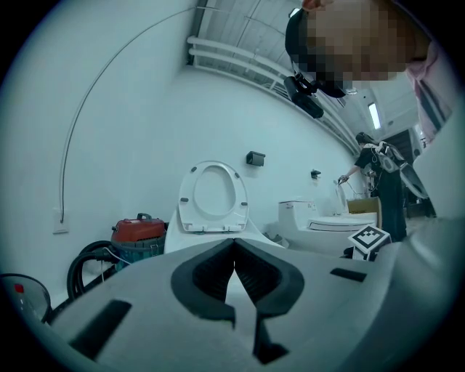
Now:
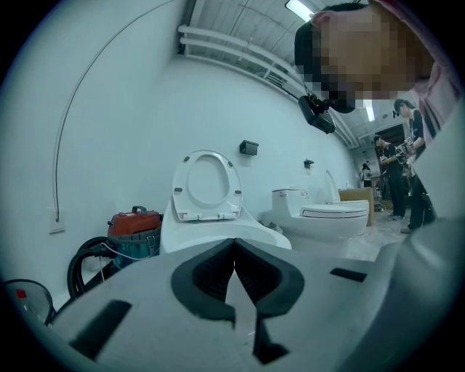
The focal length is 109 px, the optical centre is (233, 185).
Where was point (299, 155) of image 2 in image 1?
[306, 166]
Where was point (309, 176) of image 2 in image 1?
[316, 187]
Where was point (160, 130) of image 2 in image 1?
[168, 139]
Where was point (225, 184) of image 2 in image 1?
[231, 196]
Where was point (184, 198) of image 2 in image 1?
[189, 209]
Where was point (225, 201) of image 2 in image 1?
[231, 213]
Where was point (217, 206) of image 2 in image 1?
[223, 218]
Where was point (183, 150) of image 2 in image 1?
[190, 161]
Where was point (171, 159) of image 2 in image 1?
[179, 168]
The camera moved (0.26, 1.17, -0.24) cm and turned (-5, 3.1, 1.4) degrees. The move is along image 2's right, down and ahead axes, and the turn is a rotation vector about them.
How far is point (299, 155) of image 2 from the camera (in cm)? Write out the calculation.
Match in image 1: (306, 166)
Lens distortion: too large to triangulate
Depth by eye: about 151.1 cm
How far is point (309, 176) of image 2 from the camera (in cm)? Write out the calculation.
Match in image 1: (316, 187)
Lens distortion: too large to triangulate
Depth by eye: about 154.8 cm
